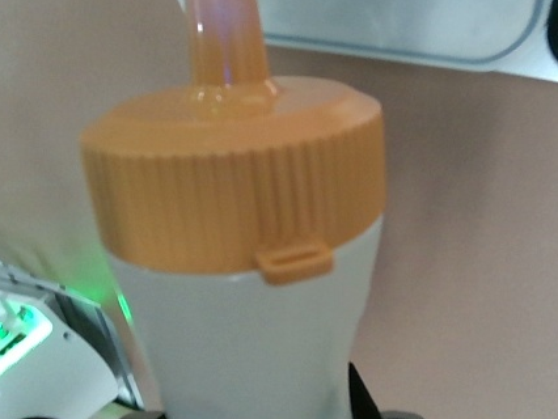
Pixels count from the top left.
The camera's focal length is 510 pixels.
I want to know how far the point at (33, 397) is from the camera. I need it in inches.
The point at (33, 397) is at a depth of 19.9 in.
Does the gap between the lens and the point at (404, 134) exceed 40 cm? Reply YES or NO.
NO
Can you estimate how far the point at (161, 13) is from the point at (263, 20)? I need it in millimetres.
distance from the point at (263, 20) to the point at (161, 13) is roughly 91 mm
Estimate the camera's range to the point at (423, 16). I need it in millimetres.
The distance from the camera to the point at (423, 16) is 174 mm.
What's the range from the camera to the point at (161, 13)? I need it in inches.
The point at (161, 13) has a depth from the camera of 10.7 in.
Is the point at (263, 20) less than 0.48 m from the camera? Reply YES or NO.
YES
